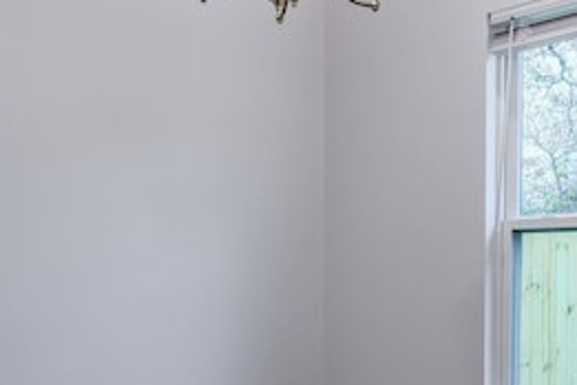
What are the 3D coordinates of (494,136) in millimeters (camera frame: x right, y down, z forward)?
(714, -190, 3219)

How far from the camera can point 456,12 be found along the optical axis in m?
3.34

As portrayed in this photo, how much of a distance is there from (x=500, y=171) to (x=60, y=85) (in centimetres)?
157

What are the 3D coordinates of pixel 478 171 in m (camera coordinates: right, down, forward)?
(0.66, -0.07, 3.20)

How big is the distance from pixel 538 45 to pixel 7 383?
2125 millimetres

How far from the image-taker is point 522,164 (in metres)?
3.20

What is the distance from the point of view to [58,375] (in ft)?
9.53

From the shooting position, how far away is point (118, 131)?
3.15m

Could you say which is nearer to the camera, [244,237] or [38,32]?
[38,32]

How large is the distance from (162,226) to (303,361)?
0.89 metres

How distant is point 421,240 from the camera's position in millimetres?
3365

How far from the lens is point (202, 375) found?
3.30 m

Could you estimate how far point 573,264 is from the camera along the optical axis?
302 centimetres

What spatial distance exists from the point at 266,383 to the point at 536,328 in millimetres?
1065

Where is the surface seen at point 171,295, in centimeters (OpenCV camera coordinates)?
(-44, 39, 324)

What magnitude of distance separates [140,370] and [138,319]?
187 millimetres

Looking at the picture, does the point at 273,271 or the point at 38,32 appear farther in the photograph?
the point at 273,271

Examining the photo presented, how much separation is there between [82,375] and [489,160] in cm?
162

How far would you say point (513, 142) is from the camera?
10.5 ft

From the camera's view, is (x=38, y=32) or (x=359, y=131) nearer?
(x=38, y=32)

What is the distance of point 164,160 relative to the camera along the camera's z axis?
10.7 feet
